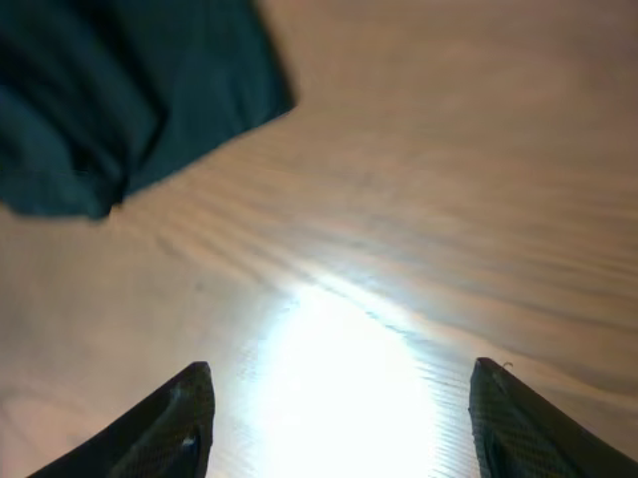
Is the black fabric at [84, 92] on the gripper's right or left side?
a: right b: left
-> b
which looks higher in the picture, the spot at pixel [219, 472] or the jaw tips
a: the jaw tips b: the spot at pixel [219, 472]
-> a
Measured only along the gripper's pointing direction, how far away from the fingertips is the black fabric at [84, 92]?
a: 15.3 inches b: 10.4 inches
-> b
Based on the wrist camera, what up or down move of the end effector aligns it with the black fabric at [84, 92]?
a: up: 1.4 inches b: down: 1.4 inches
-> a
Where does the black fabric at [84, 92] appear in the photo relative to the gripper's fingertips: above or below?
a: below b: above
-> b
